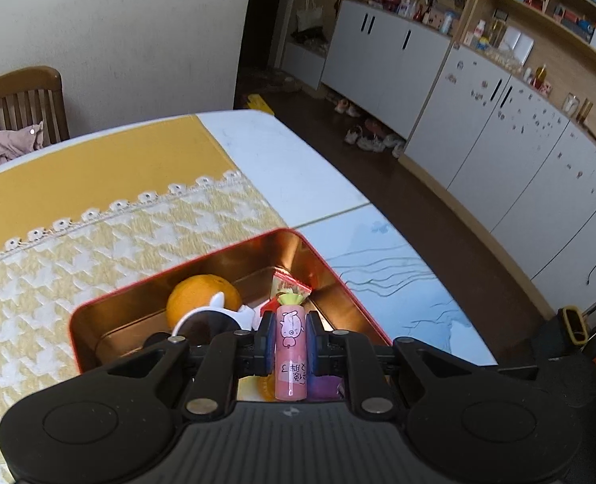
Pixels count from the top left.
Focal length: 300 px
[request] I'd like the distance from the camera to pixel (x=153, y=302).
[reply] 19.8 cm
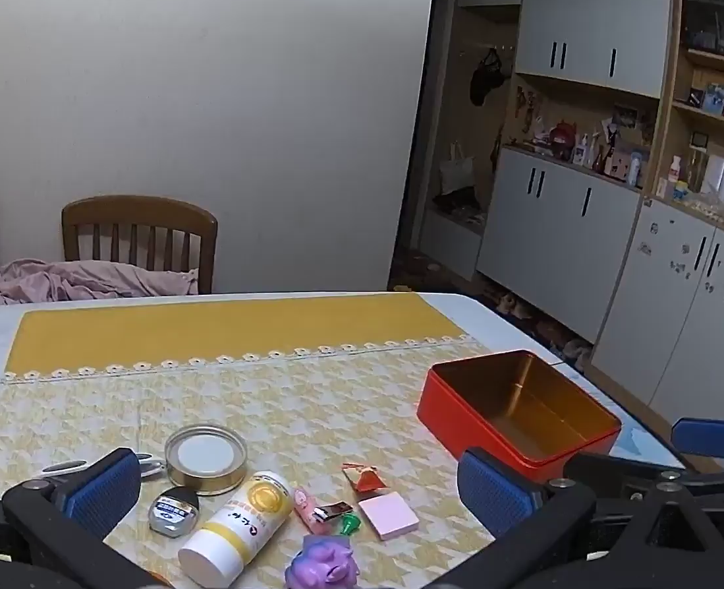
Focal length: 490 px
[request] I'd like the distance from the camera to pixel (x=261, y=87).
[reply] 131.6 cm
